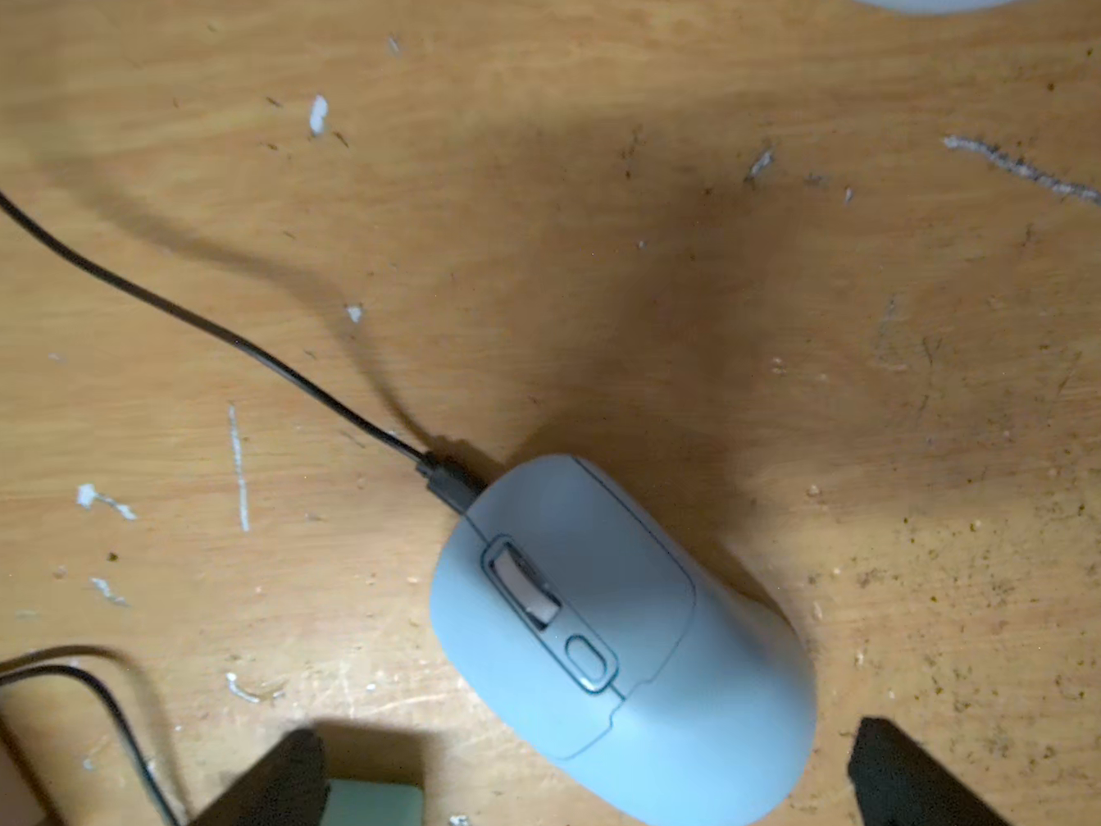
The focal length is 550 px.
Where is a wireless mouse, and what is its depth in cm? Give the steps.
Location: (645, 675)
Endpoints: (459, 521), (789, 790)
Size in the image = √((789 - 459)² + (790 - 521)²) = 426 px
Real size ≈ 9.7 cm
Distance = focal length × real size / size in the image = 550 × 9.7 / 426 = 12.5 cm
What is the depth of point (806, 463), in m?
0.147
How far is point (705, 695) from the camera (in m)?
0.119
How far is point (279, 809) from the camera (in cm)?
8.7
